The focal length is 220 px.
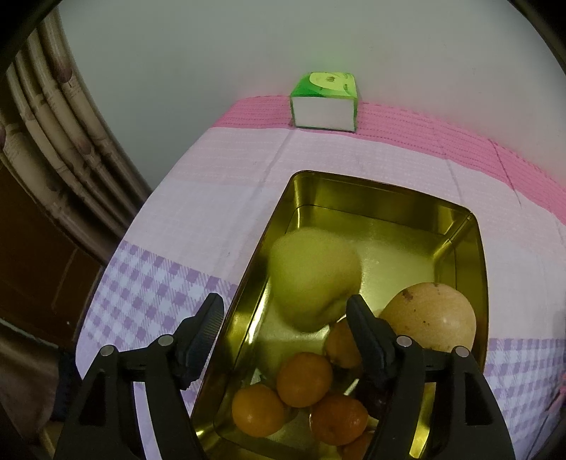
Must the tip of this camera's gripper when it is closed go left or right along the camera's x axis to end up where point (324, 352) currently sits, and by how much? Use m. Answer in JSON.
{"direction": "right", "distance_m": 0.031}

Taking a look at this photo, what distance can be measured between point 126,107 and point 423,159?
2.764 ft

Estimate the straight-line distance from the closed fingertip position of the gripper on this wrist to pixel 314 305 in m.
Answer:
0.02

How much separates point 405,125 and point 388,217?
0.23m

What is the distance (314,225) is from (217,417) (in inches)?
7.50

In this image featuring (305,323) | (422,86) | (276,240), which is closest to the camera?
(305,323)

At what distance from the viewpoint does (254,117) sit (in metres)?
0.35

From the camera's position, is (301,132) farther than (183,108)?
No

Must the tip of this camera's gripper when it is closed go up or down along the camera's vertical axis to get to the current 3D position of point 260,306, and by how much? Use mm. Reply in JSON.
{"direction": "down", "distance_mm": 20}

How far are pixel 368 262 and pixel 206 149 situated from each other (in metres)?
0.29

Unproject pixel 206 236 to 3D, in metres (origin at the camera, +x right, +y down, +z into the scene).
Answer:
(-0.081, -0.003, 0.218)

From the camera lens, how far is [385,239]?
18.9cm

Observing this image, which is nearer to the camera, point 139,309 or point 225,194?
point 139,309

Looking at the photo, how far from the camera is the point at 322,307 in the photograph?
122 millimetres

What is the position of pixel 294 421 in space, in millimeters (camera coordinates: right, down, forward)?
(8, 136, 119)

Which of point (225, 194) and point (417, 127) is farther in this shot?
point (417, 127)

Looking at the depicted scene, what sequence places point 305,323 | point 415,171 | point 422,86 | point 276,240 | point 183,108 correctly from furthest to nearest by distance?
point 183,108 > point 422,86 > point 415,171 > point 276,240 > point 305,323

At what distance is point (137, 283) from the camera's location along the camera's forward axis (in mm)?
198

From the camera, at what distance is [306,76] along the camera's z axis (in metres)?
0.30

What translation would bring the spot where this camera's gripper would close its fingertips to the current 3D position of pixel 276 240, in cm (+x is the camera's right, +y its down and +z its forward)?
(-0.6, -3.4, 3.7)

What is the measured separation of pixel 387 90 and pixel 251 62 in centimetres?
27.5

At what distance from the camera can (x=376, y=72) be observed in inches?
11.03

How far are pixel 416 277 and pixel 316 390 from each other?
0.13m

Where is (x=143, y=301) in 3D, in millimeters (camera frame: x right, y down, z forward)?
(-146, 65, 186)

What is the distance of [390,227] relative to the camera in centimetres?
19.4

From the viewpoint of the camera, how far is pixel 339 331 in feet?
0.41

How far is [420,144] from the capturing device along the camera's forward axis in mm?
262
